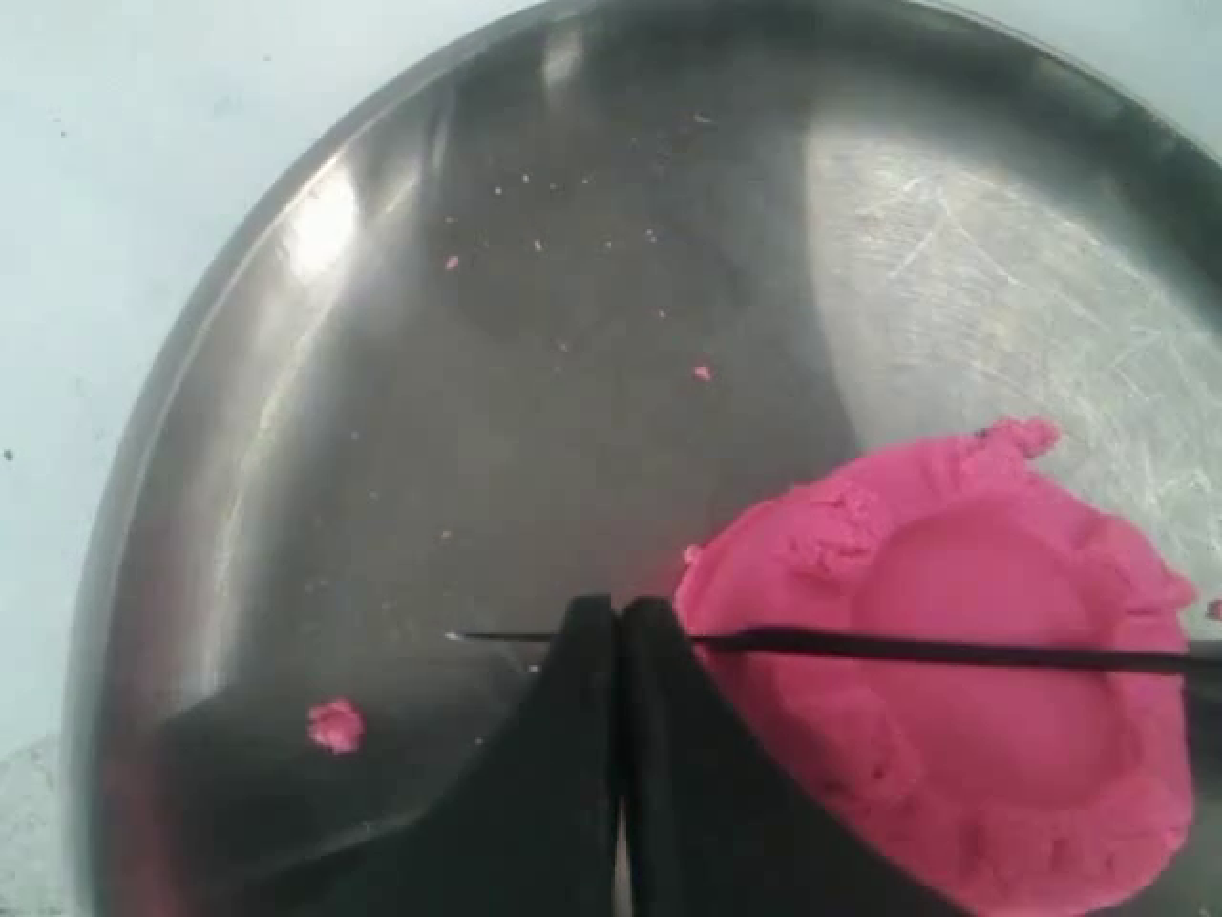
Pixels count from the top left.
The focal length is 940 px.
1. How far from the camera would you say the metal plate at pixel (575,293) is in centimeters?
16.5 centimeters
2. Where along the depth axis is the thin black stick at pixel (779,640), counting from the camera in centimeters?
12.6 centimeters
